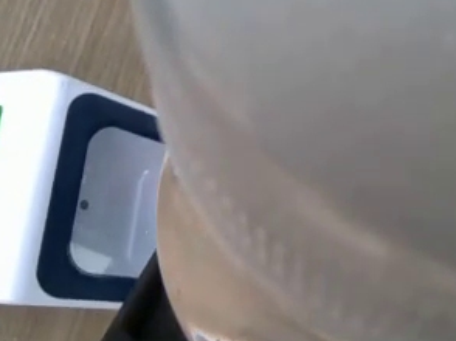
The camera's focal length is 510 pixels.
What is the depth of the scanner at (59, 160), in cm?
19.4
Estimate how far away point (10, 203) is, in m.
0.181
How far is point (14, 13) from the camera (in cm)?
22.5
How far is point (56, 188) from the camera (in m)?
0.188
